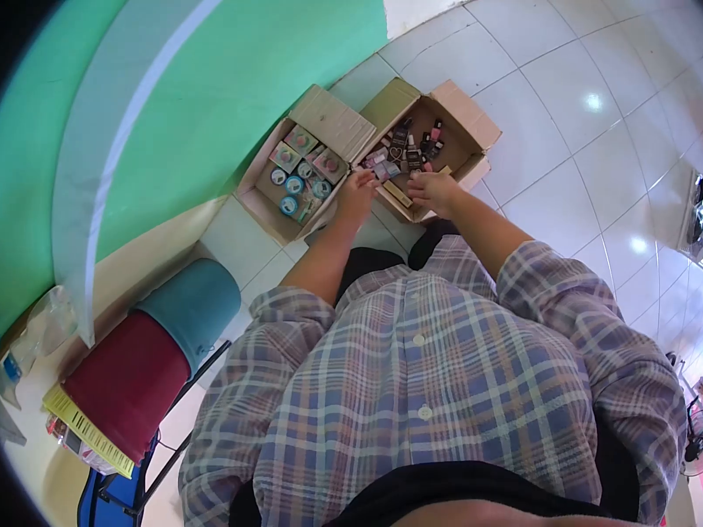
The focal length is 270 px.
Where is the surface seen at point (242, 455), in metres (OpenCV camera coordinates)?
(-0.089, 0.145, 0.156)

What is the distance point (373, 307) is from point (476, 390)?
168 mm

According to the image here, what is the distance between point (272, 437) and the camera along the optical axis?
16.2cm

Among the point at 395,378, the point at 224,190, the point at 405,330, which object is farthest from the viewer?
the point at 224,190

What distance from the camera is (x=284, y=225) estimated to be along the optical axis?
0.785 metres

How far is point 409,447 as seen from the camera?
0.527ft

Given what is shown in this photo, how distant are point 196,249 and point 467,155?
967mm

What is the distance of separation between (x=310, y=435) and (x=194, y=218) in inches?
28.62

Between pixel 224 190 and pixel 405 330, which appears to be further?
pixel 224 190

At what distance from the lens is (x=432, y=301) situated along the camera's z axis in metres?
0.290

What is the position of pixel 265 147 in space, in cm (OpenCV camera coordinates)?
(-22.7, -29.9, 63.3)

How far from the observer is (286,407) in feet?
0.623

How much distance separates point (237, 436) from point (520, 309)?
0.334 m

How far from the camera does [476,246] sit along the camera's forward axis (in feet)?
1.317

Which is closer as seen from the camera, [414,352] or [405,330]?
[414,352]

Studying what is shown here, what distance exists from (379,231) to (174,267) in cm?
69.1

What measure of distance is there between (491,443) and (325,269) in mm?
342

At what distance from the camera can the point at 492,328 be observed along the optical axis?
0.669 ft

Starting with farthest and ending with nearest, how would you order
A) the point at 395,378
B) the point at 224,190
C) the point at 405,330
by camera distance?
1. the point at 224,190
2. the point at 405,330
3. the point at 395,378

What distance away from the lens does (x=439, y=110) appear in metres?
0.583

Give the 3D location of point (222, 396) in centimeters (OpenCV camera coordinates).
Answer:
(-13.3, 13.0, 22.5)

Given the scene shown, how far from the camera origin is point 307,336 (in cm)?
31.8
